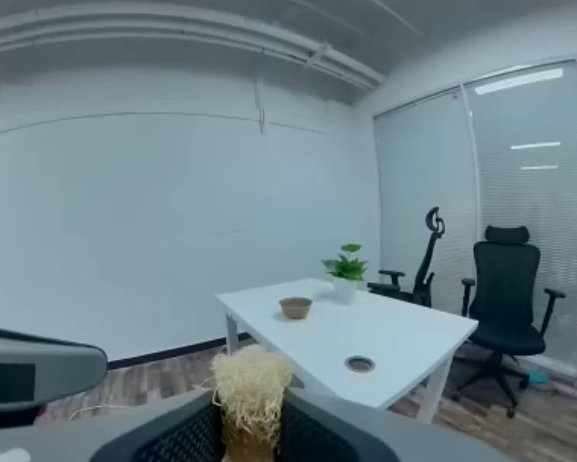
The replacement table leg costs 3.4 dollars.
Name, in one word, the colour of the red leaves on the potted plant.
Green

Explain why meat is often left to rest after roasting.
Resting lets the juices redistribute, so less liquid runs out when the meat is cut.

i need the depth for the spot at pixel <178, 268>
about 173 centimetres

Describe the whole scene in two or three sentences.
A room with pale walls and a wood-look floor holds a white table with a potted plant and a small brownish bowl on it. Black office chairs stand near glass panels with blinds on the right. In the foreground, a clump of pale, straw-like strands sits between dark gripper parts.

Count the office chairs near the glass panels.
Two chairs

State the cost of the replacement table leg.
The replacement table leg costs 3.4 dollars.

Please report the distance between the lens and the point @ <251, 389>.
about 8 centimetres

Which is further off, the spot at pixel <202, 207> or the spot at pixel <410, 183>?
the spot at pixel <410, 183>

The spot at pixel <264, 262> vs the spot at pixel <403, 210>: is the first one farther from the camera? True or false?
false

